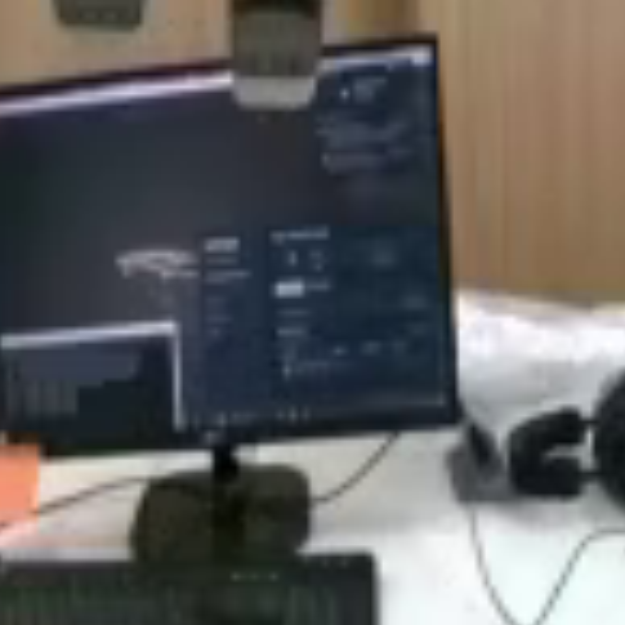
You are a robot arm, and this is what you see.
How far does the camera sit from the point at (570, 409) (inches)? The depth is 44.5 in.
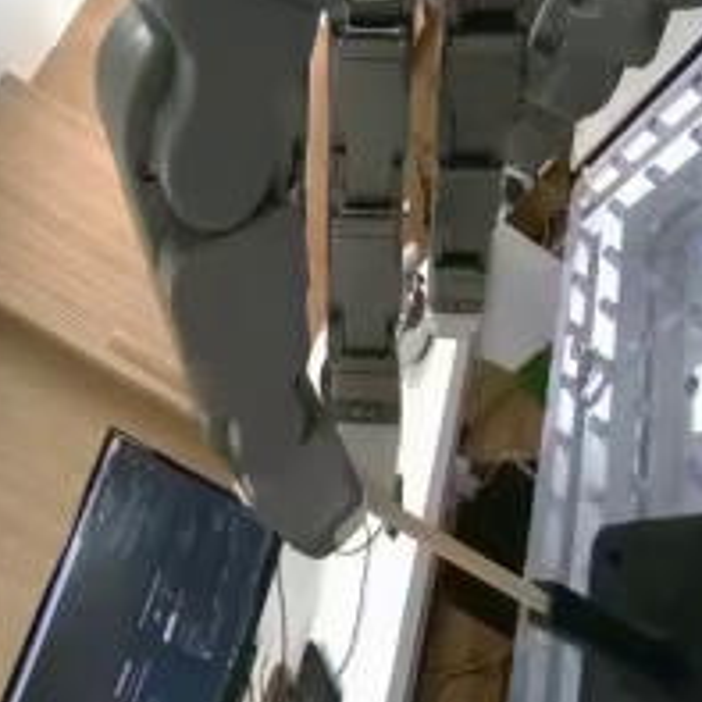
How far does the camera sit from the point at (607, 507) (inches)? The depth is 8.6 in.
